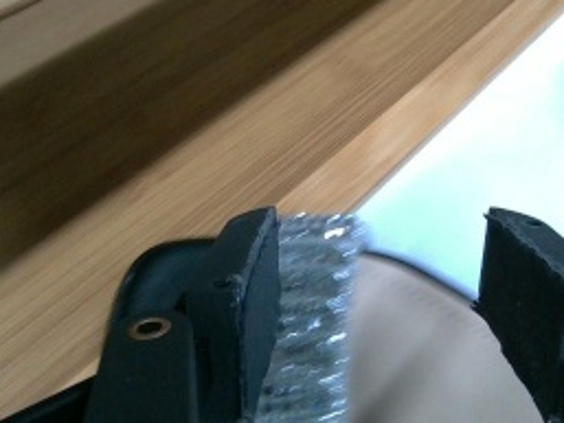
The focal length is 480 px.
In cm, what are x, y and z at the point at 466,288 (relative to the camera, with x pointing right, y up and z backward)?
(6.5, -2.7, -16.2)

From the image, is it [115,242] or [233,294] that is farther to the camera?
[115,242]

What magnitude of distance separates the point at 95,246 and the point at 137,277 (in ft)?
0.086

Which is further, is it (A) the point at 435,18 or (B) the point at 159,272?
(A) the point at 435,18

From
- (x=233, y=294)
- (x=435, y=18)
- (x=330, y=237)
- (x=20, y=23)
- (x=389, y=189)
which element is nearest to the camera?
(x=233, y=294)

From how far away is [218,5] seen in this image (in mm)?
252

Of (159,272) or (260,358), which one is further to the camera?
(159,272)

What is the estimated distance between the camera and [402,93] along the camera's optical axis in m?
0.207

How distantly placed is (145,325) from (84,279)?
4.54 inches

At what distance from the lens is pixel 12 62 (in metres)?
0.241

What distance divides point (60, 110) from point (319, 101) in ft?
0.375

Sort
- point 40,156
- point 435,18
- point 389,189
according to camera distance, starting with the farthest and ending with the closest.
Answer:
point 435,18 → point 40,156 → point 389,189

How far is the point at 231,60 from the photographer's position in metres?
0.229

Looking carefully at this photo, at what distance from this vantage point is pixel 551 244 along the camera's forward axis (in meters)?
0.079

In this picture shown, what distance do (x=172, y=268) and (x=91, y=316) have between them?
0.032 m

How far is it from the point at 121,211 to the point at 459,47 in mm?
168

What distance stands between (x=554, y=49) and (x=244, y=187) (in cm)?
16.7

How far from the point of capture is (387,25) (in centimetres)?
23.2

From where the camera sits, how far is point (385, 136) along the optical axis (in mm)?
189

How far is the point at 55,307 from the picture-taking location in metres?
0.171

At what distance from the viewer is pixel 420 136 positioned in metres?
0.191

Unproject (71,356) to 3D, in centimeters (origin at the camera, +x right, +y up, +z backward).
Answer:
(-6.7, -4.7, -16.1)

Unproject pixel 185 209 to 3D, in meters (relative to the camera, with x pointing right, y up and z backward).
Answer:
(-0.036, 0.001, -0.187)
